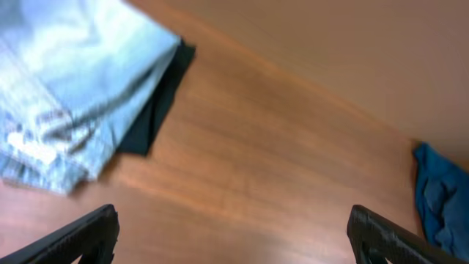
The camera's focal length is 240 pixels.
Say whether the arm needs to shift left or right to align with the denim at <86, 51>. left
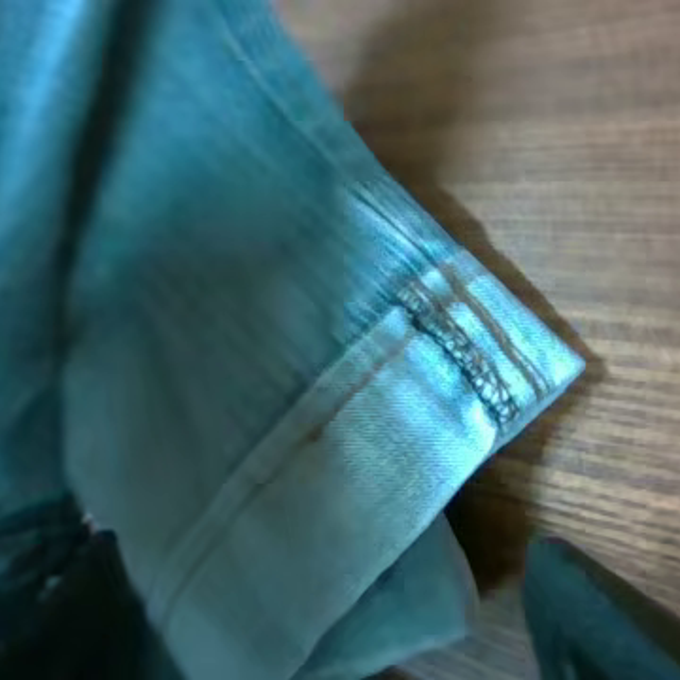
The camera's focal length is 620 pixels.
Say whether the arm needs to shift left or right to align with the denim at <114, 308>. left
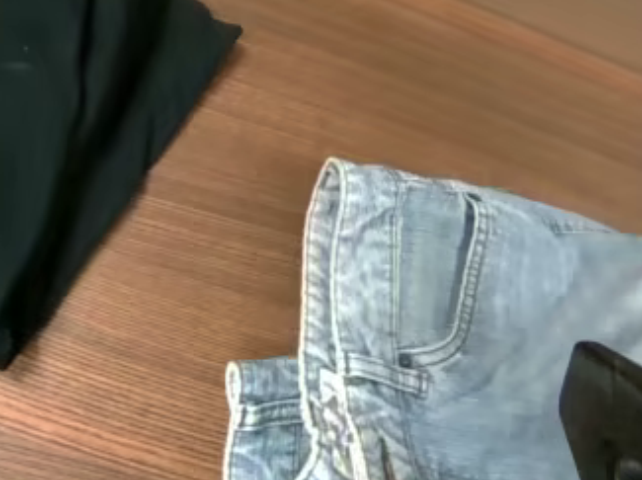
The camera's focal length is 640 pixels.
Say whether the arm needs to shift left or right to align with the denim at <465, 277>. right
